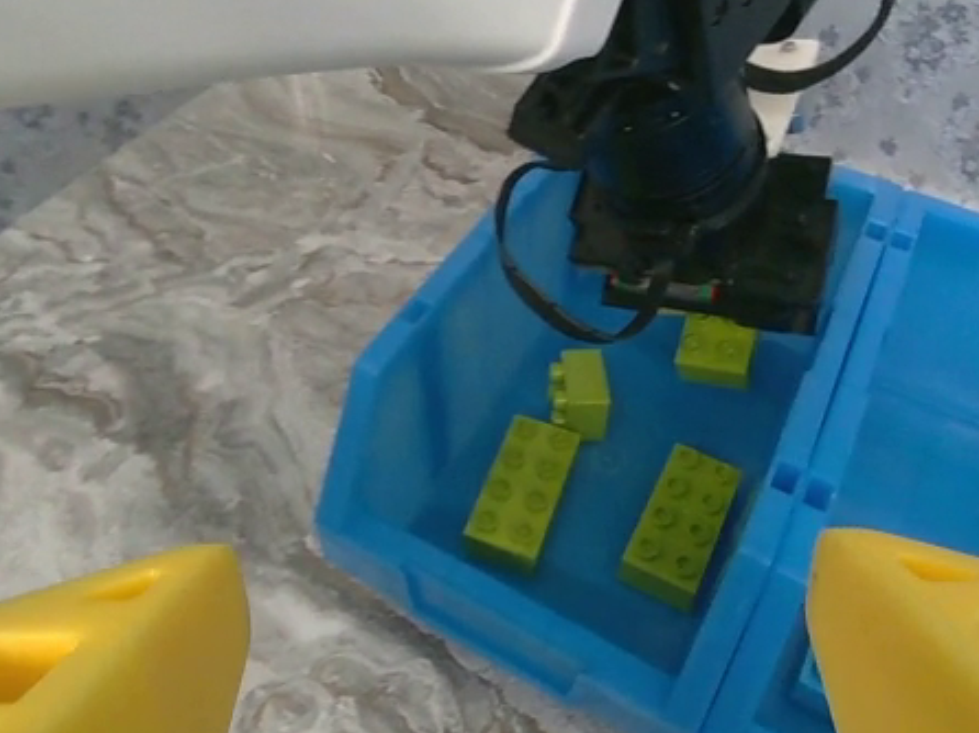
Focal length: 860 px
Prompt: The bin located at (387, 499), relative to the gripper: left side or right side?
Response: Hmm, left.

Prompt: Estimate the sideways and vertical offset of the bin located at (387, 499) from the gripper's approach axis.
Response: Move the gripper 52 mm left and 162 mm down.

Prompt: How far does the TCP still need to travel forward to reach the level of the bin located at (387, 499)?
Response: About 198 mm, forward only.

